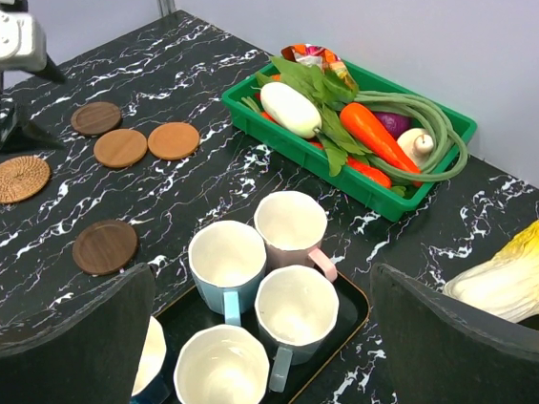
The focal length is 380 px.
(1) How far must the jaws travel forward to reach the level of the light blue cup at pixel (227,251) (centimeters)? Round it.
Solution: 17
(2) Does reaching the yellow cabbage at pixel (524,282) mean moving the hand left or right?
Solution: right
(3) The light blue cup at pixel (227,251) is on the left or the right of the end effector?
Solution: left
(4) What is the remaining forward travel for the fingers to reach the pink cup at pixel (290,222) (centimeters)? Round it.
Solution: 21
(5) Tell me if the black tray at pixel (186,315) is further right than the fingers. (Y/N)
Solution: N
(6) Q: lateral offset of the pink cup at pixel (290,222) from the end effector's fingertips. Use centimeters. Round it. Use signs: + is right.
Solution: 3
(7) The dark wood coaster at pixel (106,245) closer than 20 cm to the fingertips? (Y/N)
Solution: N
